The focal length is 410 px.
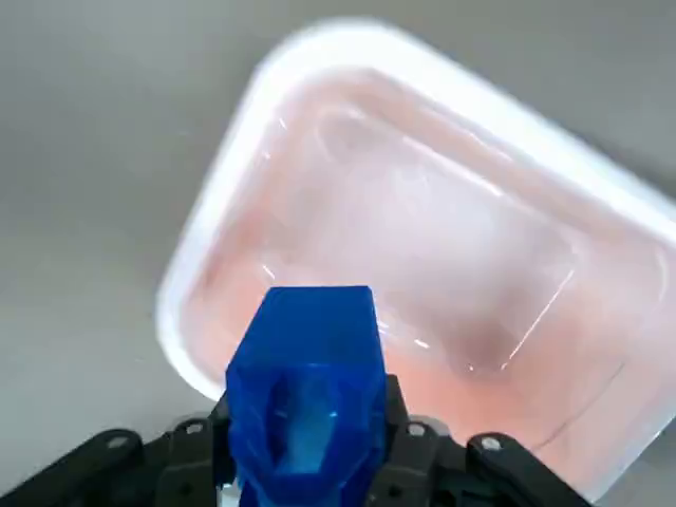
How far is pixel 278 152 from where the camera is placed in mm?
343

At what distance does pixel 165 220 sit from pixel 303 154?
0.139m

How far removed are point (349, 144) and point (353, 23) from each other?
0.093 m

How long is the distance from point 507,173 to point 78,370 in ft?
1.479

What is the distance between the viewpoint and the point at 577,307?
1.258ft

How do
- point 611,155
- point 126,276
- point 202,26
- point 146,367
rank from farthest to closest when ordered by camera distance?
point 146,367 > point 126,276 > point 611,155 > point 202,26

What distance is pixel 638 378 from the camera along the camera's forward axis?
32.3cm

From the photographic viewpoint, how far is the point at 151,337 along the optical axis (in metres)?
0.401

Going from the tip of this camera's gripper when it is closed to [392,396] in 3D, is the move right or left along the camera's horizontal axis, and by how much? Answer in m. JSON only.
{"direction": "right", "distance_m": 0.025}

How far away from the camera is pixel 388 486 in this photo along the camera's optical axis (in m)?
0.079

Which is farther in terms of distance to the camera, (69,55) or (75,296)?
(75,296)

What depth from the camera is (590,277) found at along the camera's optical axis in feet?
1.235

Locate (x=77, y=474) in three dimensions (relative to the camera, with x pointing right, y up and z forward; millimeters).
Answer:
(-58, -47, 89)

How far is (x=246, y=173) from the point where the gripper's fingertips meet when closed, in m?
0.132

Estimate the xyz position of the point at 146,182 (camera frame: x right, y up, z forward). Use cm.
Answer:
(-17.0, 6.8, 35.8)

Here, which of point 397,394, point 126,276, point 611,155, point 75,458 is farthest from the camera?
point 126,276

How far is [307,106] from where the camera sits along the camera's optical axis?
0.331 metres

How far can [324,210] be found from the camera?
1.180 feet

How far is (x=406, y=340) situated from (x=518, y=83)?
0.246 metres

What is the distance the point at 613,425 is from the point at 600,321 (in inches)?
3.63

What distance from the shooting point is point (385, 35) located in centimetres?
20.1

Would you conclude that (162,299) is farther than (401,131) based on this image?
No

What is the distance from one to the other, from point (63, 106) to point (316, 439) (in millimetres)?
368

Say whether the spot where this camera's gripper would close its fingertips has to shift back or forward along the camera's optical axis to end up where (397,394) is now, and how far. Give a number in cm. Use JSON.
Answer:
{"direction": "back", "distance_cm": 2.7}

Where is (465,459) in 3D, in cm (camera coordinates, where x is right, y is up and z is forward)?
(3.1, -5.0, 10.2)

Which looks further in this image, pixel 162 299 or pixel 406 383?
pixel 406 383

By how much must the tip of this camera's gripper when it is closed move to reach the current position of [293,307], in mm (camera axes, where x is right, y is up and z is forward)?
(-10, 32, 2)
